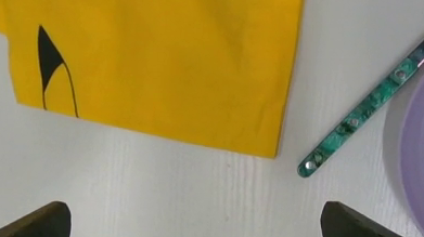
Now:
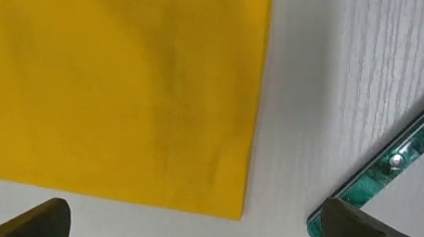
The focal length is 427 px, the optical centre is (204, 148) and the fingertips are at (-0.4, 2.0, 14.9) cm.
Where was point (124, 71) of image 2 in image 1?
[212, 56]
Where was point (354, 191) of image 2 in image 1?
[329, 142]
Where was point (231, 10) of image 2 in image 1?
[276, 23]
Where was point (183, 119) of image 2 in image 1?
[244, 88]
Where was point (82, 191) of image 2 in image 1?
[172, 136]
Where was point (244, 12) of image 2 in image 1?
[285, 25]
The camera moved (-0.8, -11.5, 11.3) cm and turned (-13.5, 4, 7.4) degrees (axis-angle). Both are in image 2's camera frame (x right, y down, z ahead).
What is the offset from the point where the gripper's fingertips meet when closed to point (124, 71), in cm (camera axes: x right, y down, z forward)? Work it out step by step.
In image 1: (212, 56)
Lens distortion: small
With the camera's turn undone = (212, 56) rotated by (13.5, -4, -7.4) degrees = (162, -55)
Parallax in y = -55 - 71 = -126 px
Pixels from centre = -55 - 148 = -203 px
Depth = (focal length * move down - pixels from centre * move ahead) / parallax = (427 * (-11.5) - (-203) * 11.3) / (-126) = (-4910.5 - (-2293.9)) / (-126) = -2616.6 / (-126) = 20.8 cm
Right of the camera = (x - centre x) * depth / focal length = (124 - 204) * 20.8 / 427 = -3.9 cm
Down from the camera = (y - centre y) * depth / focal length = (71 - 148) * 20.8 / 427 = -3.8 cm
Offset = (right, down, depth) - fingertips = (-3.9, -3.8, 20.8) - (-0.4, 2.0, 14.9) = (-3.5, -5.8, 5.9) cm
Between the fingers? no
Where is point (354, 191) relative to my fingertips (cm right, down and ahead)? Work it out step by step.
In image 1: (329, 142)
Lens distortion: small
With the camera's turn undone = (329, 142) rotated by (13.5, -4, -7.4) degrees = (293, 26)
Parallax in y = 26 - 191 = -165 px
Pixels from centre = 26 - 148 = -122 px
Depth = (focal length * move down - pixels from centre * move ahead) / parallax = (427 * (-11.5) - (-122) * 11.3) / (-165) = (-4910.5 - (-1378.6)) / (-165) = -3531.9 / (-165) = 21.4 cm
Right of the camera = (x - centre x) * depth / focal length = (354 - 204) * 21.4 / 427 = 7.5 cm
Down from the camera = (y - centre y) * depth / focal length = (191 - 148) * 21.4 / 427 = 2.2 cm
Offset = (right, down, depth) - fingertips = (7.5, 2.2, 21.4) - (-0.4, 2.0, 14.9) = (7.9, 0.2, 6.5) cm
Between the fingers? no
